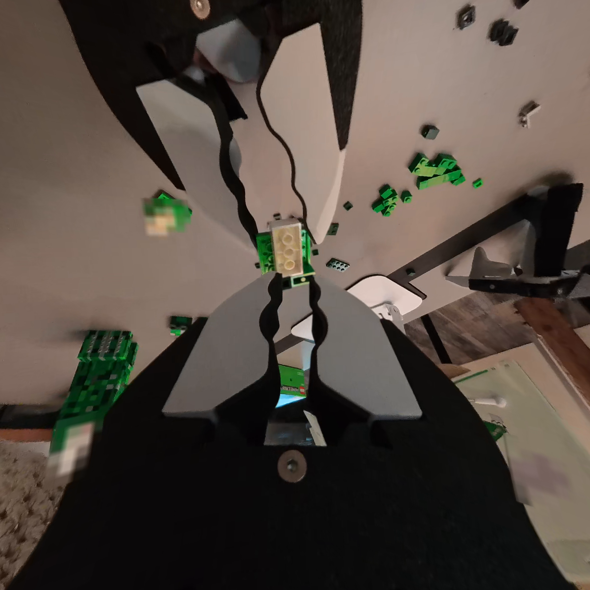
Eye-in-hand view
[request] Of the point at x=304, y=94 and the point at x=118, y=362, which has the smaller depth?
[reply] point at x=304, y=94
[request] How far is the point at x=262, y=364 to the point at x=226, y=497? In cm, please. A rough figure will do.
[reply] 3
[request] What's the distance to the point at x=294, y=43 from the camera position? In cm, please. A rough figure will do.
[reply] 8
